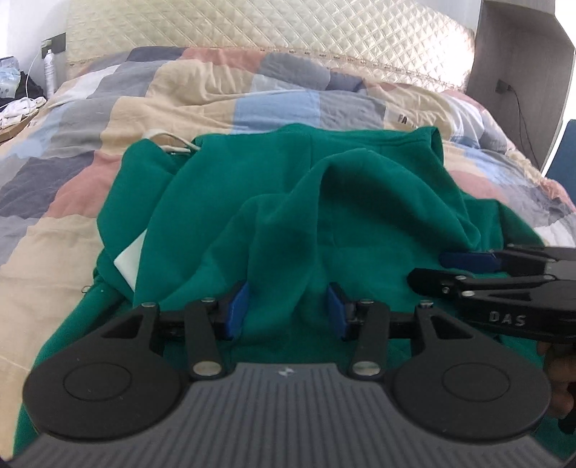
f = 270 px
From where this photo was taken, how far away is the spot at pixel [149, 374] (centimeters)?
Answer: Approximately 5.3 centimeters
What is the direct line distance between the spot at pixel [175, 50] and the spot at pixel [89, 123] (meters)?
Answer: Approximately 0.329 meters
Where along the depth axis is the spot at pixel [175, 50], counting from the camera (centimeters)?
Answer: Approximately 55.5 centimeters
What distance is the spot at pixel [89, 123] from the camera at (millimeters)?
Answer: Approximately 384 millimeters
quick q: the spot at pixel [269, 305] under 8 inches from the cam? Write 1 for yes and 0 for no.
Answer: 1
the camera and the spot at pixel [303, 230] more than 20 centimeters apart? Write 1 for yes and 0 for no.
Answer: 0
